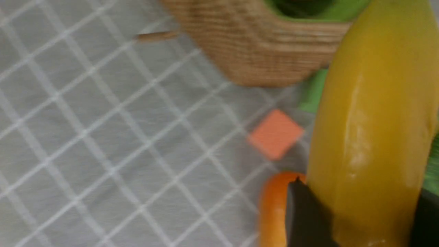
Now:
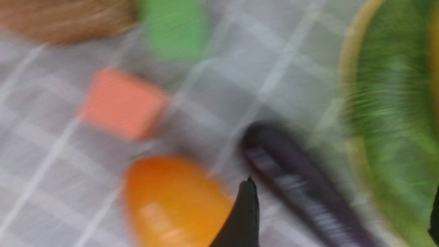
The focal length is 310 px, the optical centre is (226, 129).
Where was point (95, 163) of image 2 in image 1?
[245, 168]
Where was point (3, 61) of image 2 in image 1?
[199, 87]
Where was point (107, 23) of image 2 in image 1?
[282, 81]
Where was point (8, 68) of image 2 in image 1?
[201, 92]
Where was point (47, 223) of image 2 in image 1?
[204, 202]
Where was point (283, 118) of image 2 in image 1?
hidden
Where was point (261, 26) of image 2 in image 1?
hidden
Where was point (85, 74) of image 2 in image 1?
[251, 108]
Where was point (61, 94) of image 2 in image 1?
[232, 117]
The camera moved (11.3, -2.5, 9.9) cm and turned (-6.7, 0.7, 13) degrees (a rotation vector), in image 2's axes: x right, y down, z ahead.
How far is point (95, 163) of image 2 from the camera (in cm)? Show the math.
In image 1: (245, 168)
Lens distortion: small
With the camera's turn undone = (245, 168) rotated by (6.7, -0.7, -13) degrees = (245, 127)
Disparity in x = 245 − 95 = 150 px
Pixels from centre = 245 − 226 = 19 px
Depth = (focal length × move right − pixels from centre × move ahead) ÷ disparity = (310 × 11.3 − 19 × 9.9) ÷ 150 = (3503 − 188.1) ÷ 150 = 3314.9 ÷ 150 = 22.1 cm
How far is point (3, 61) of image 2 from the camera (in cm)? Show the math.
In image 1: (199, 87)
Lens distortion: small
With the camera's turn undone = (199, 87) rotated by (6.7, -0.7, -13) degrees = (181, 57)
Disparity in x = 181 − 3 = 178 px
Pixels from centre = 181 − 226 = -45 px
Depth = (focal length × move right − pixels from centre × move ahead) ÷ disparity = (310 × 11.3 − (-45) × 9.9) ÷ 178 = (3503 − (-445.5)) ÷ 178 = 3948.5 ÷ 178 = 22.2 cm
